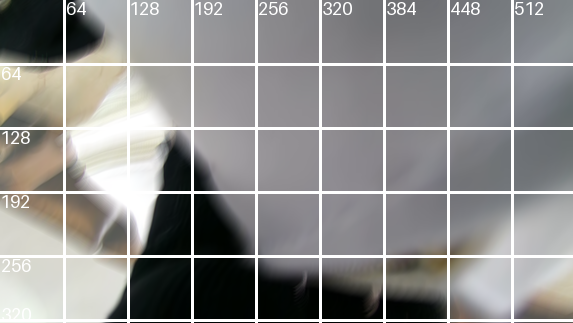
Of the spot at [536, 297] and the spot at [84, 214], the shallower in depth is the spot at [536, 297].
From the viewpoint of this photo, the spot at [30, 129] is 0.661 metres away.
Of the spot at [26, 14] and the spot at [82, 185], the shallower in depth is the spot at [26, 14].
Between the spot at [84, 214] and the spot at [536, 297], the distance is 0.828 metres.
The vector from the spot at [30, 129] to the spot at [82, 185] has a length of 0.299 metres.
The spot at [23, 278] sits 0.433 metres from the camera.
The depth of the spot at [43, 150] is 0.619 metres.
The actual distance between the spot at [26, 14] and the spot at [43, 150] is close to 0.677 metres.
